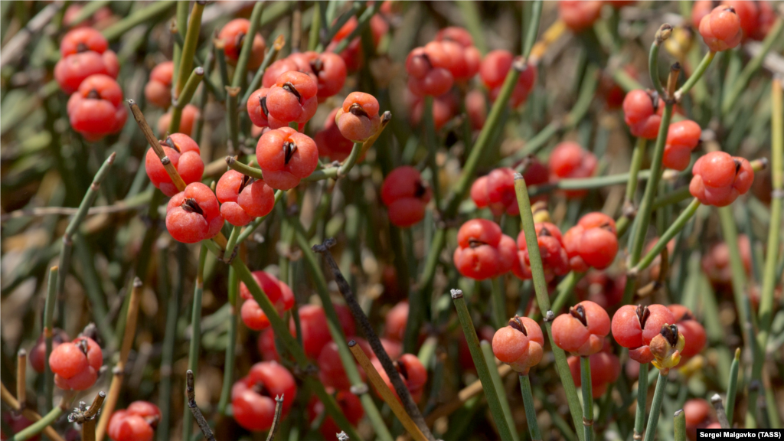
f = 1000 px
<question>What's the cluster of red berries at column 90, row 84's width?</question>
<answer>Probably around 0.8 cm.</answer>
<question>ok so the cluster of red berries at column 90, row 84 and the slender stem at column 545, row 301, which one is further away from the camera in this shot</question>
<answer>The cluster of red berries is farther.</answer>
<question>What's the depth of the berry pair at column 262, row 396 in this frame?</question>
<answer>Depth: 13.3 cm.</answer>
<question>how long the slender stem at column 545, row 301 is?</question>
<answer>It measures roughly 3.0 cm.</answer>
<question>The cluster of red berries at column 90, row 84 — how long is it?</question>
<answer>1.6 cm, roughly.</answer>
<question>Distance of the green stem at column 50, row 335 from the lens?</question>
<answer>The depth is 12.6 cm.</answer>
